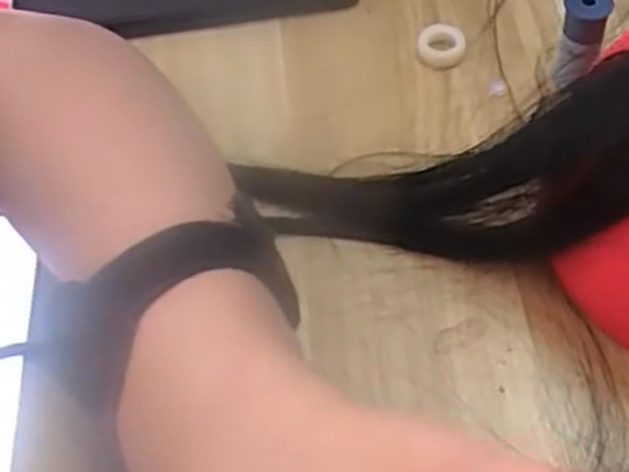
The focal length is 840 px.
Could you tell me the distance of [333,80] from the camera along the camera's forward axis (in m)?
0.403

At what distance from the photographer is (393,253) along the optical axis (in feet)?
1.136

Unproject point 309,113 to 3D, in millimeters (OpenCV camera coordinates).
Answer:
(-1, -57, 396)

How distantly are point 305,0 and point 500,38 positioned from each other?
0.104 metres

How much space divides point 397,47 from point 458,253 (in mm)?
124

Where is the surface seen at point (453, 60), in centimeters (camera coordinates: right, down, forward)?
(6.7, -8.6, 40.0)

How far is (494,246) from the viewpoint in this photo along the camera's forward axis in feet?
1.045

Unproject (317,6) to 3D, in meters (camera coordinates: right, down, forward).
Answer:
(0.002, -0.119, 0.434)

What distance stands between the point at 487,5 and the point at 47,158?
220mm

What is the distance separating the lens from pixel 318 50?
16.45 inches

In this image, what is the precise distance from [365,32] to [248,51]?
0.057 meters

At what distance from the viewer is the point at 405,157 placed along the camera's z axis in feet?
1.195

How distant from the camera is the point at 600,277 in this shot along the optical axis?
283 mm

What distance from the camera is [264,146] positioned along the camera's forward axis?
0.385 m

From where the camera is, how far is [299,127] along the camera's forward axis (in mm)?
389

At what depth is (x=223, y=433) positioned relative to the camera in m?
0.203
